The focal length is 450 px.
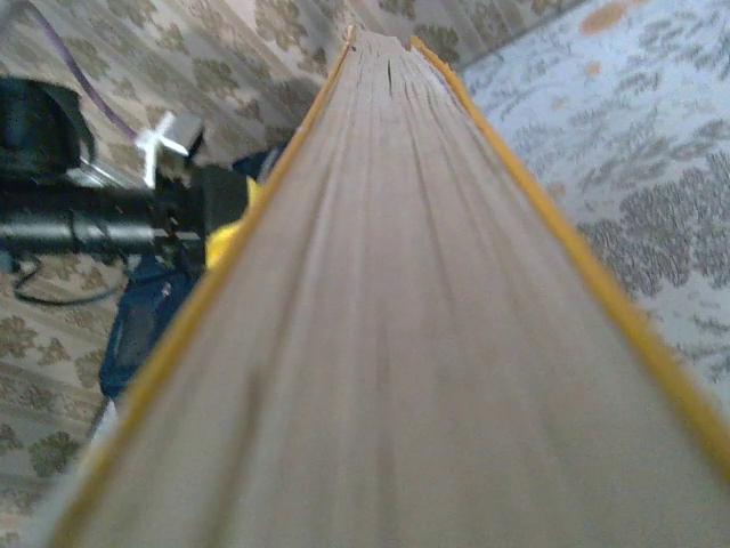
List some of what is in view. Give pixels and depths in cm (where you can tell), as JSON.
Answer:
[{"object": "yellow-covered book", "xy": [388, 319]}, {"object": "navy student bag", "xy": [143, 325], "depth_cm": 52.7}, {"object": "floral bench", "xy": [638, 148], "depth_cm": 32.2}]

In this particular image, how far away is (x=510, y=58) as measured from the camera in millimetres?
477

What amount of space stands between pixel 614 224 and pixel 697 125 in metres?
0.09

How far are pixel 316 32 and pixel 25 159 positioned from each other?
0.38 m

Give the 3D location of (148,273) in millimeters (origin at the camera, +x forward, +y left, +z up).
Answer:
(558, 277, 0)

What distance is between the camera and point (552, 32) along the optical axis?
454mm

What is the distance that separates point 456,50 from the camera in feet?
1.80

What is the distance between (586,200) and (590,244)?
40 mm

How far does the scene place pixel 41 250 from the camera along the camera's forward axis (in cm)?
32.5

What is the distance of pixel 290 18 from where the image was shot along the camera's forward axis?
547 mm

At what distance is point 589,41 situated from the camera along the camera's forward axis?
1.353ft

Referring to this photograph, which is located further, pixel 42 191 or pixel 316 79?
pixel 316 79

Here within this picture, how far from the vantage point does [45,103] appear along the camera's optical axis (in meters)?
0.30

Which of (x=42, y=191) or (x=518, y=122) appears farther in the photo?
(x=518, y=122)

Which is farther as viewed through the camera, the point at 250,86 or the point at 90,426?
the point at 90,426

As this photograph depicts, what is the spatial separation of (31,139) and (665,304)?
42.0 cm

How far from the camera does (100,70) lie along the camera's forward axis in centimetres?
65.4

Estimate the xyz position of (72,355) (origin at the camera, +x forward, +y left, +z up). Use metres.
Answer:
(0.746, 0.501, -0.139)
